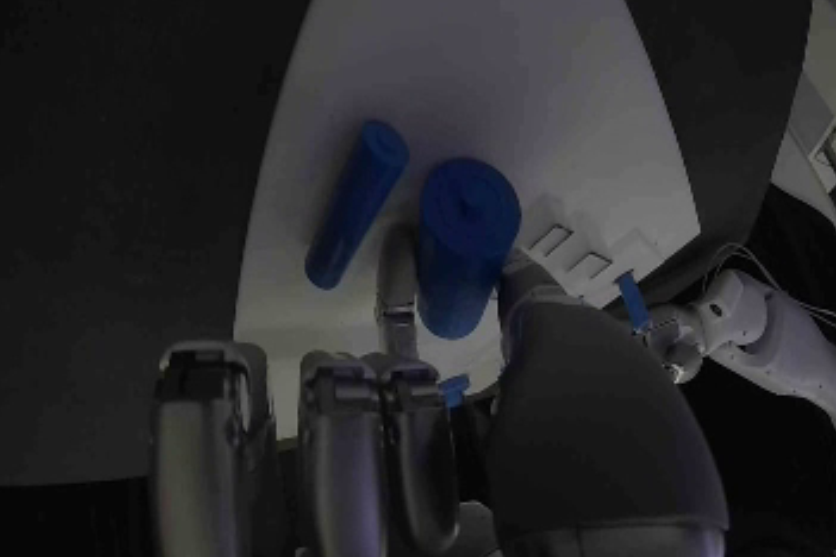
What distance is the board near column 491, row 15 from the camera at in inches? around 2.5 in
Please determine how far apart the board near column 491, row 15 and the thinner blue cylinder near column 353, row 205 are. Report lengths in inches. around 2.1 in
